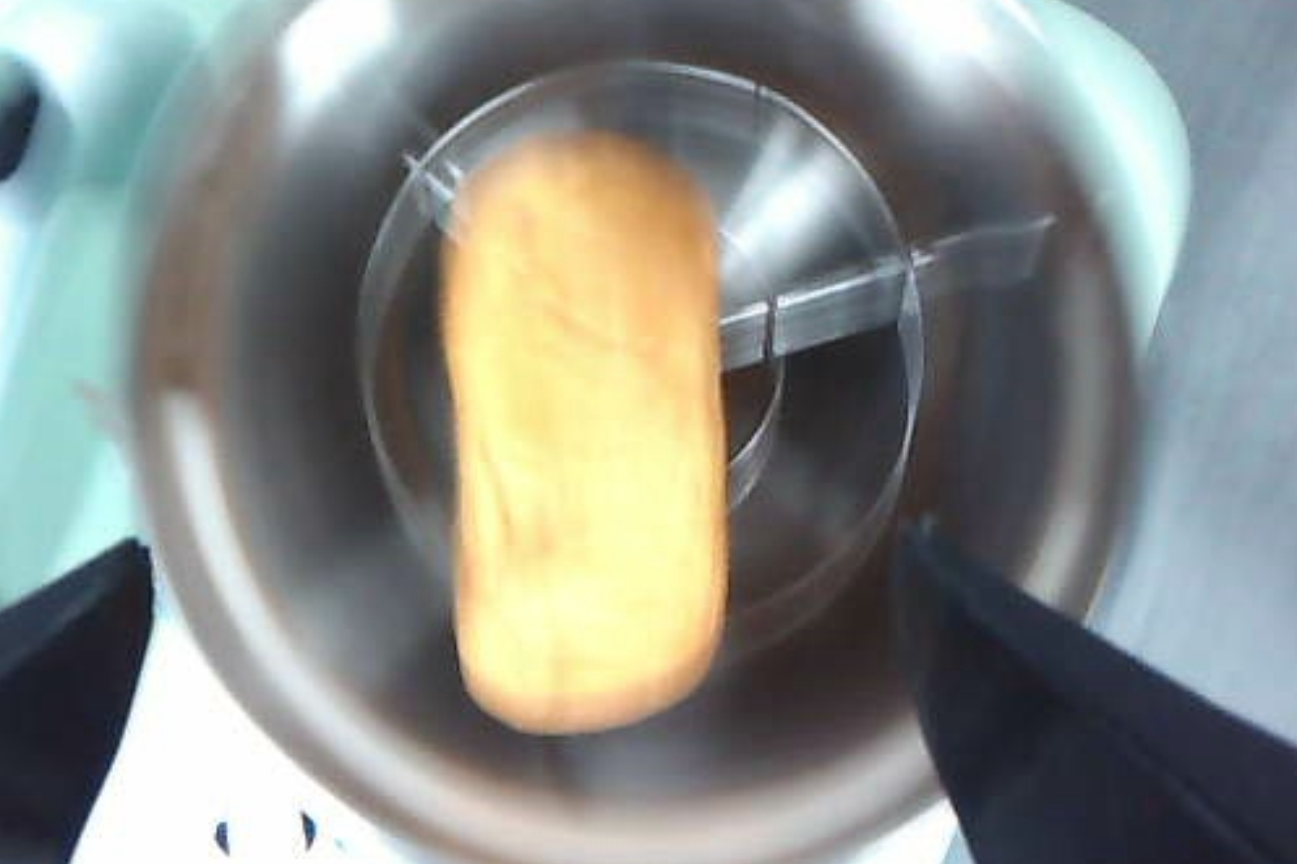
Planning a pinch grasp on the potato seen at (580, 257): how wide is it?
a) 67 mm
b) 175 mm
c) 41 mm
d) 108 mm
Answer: c
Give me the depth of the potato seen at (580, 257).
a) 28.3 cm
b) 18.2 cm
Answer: b
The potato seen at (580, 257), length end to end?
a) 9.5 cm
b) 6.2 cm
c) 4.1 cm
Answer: a
